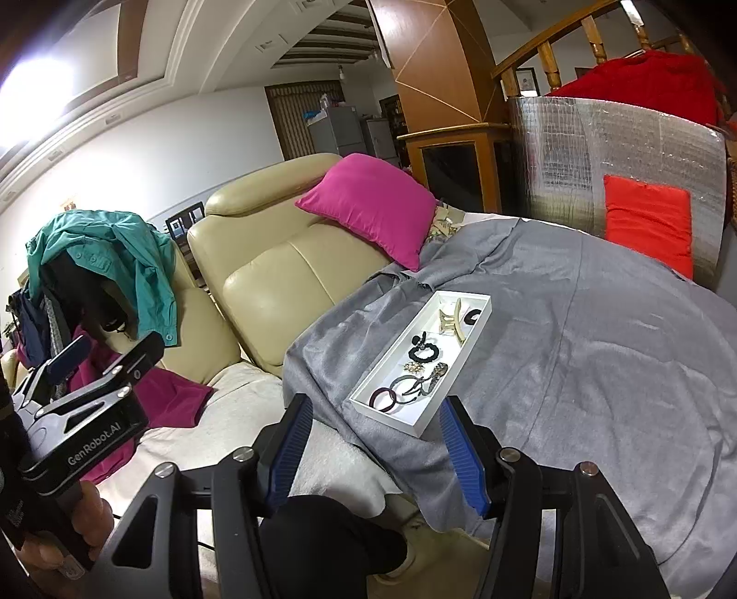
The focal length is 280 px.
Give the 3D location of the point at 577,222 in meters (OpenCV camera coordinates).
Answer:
(0.902, -0.452, 0.950)

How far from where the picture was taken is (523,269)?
0.75 metres

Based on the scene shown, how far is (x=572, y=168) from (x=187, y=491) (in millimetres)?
1371

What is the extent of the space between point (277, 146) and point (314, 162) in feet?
12.60

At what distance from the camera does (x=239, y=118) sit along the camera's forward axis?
10.037 ft

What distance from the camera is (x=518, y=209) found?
112.1 cm

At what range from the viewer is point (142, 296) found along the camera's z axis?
1.903ft

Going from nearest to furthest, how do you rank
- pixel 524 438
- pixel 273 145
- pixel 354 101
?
pixel 524 438
pixel 273 145
pixel 354 101

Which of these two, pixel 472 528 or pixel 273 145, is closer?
pixel 472 528

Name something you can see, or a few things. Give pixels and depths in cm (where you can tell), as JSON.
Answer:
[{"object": "silver foil panel", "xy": [621, 152]}, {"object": "red cushion", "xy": [644, 225]}, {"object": "pink cushion", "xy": [368, 207], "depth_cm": 74.0}, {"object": "small gold brooch", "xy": [414, 367], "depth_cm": 53.3}, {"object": "grey cloth", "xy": [576, 332], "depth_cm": 48.6}, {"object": "dark red ring-shaped band", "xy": [384, 399]}]

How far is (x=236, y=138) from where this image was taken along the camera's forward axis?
3.17 metres

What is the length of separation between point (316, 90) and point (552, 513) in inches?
222.56

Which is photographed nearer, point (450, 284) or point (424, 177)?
point (450, 284)

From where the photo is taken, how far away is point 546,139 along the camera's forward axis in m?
0.82

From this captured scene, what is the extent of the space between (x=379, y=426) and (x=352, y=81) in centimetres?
600.6

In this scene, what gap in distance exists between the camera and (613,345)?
0.41 m

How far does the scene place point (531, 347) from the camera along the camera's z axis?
1.594ft

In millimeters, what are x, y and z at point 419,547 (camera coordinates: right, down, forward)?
(107, 514, 502)
